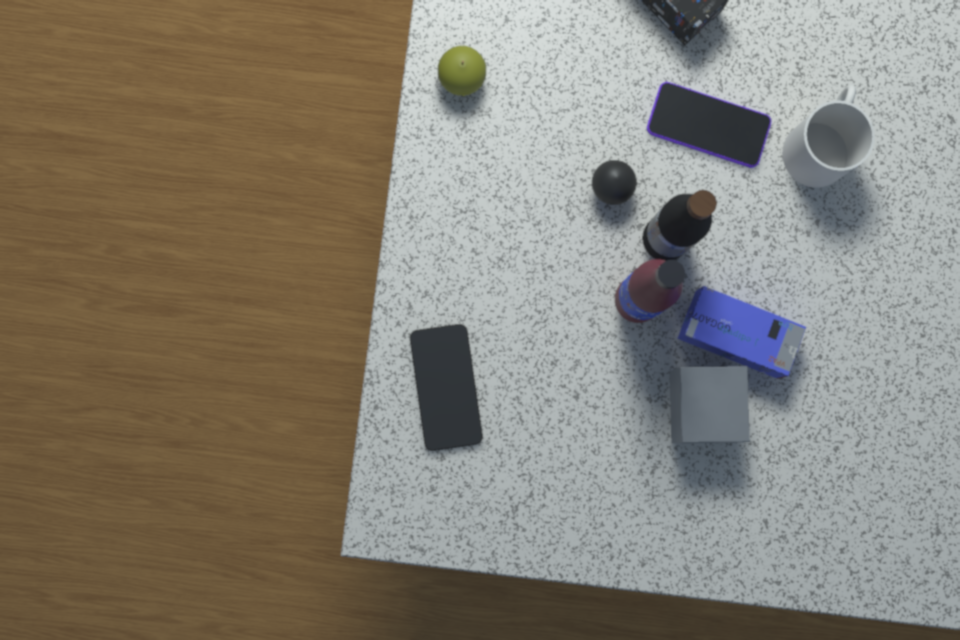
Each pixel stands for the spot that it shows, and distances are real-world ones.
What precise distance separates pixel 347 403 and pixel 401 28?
68.2 cm

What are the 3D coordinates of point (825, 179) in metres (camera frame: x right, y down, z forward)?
(0.430, -0.175, 1.657)

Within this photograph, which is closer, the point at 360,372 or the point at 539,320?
the point at 539,320

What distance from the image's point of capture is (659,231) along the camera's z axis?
62.00 inches

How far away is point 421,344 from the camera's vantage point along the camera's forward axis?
65.13 inches

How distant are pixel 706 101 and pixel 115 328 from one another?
1153 millimetres

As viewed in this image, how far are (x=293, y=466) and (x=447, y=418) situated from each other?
0.735 metres

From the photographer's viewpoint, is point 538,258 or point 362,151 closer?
point 538,258

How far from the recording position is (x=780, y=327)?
163.2cm

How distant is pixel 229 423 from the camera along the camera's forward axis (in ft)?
7.593

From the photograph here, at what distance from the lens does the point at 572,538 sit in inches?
64.74

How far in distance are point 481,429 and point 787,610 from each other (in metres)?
0.935

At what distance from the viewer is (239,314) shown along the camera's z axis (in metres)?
2.335

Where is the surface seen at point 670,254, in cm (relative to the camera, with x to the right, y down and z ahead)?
(23.3, -8.0, 162.9)

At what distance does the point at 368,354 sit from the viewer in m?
1.659

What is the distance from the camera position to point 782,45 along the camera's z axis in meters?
1.723
